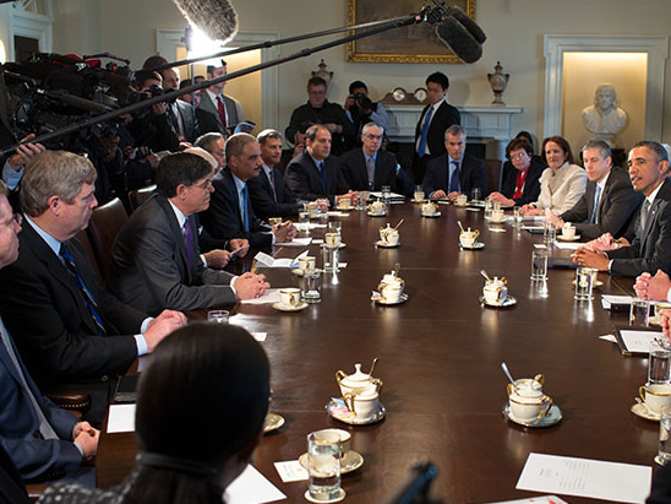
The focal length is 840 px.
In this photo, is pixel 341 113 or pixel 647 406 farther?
pixel 341 113

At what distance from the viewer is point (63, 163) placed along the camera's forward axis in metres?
2.88

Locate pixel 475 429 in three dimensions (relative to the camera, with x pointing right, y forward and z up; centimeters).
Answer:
(33, 195, -42)

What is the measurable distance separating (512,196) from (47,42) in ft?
18.0

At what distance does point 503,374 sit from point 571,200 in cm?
443

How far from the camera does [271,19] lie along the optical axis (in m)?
10.8

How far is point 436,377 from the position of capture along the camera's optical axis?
7.70ft

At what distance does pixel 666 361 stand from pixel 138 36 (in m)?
9.80

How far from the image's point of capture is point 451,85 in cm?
1086

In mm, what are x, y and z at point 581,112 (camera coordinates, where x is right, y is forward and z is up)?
(3345, 11227, 1903)

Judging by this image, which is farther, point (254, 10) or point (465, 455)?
point (254, 10)

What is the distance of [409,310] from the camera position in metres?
3.12

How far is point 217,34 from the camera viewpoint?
7.92 ft

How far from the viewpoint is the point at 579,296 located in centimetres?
330

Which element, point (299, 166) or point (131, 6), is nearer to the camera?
point (299, 166)

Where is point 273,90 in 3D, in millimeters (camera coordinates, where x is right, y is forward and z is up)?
(-803, 11061, 2117)

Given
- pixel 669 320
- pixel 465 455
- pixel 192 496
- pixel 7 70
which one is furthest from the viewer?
pixel 7 70

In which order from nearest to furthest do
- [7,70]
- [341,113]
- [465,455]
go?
[465,455], [7,70], [341,113]

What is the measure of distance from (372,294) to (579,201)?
10.7 ft

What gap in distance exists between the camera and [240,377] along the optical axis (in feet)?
3.37

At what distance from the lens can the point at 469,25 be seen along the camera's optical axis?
306 cm

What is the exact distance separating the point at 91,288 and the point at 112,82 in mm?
1650

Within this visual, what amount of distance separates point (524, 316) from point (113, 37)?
29.7 feet
